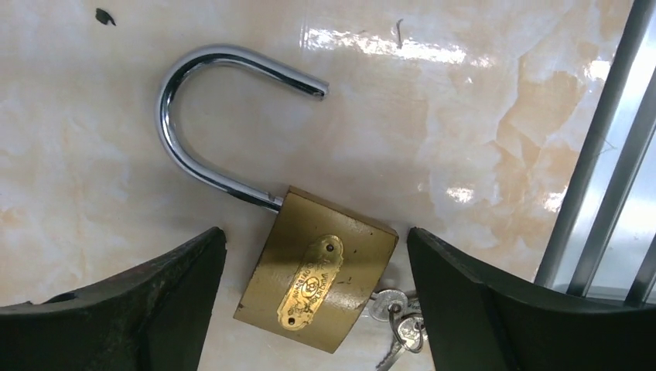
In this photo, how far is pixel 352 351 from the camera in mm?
172

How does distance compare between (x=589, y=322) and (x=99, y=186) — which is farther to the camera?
(x=99, y=186)

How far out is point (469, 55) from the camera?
0.13m

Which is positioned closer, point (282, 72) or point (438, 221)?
point (282, 72)

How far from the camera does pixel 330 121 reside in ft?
0.45

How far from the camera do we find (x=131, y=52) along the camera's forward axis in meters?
0.13

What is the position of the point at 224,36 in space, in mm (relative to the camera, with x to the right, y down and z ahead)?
(-39, -57, 126)

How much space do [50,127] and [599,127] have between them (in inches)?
8.97

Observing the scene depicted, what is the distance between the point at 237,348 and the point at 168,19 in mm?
154

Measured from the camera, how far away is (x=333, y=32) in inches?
4.96

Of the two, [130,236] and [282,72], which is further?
[130,236]

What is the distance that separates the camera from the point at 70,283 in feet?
0.52

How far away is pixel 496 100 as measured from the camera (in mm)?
134

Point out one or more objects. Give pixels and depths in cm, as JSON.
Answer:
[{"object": "metal rail", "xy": [611, 154], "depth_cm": 14.0}, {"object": "large brass padlock", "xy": [321, 279], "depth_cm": 14.1}]

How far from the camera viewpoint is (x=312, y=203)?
13.4cm

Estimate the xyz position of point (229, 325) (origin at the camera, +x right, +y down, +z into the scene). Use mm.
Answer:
(-50, 69, 167)

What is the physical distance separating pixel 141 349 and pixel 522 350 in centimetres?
8.5

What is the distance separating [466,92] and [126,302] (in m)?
0.13
